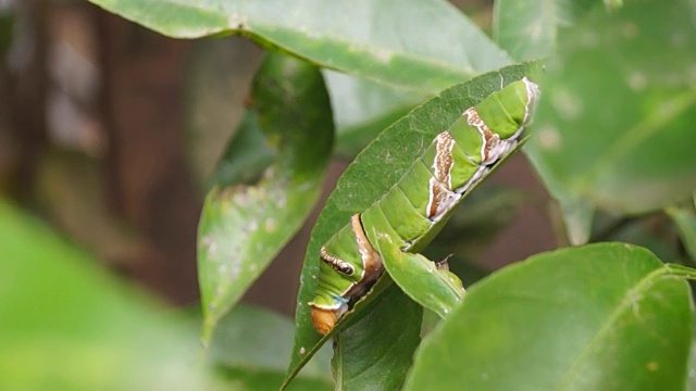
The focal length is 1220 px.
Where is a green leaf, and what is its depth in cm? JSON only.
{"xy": [377, 184], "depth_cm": 17.1}
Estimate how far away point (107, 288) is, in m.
0.104
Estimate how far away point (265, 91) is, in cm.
20.6
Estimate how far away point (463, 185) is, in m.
0.168
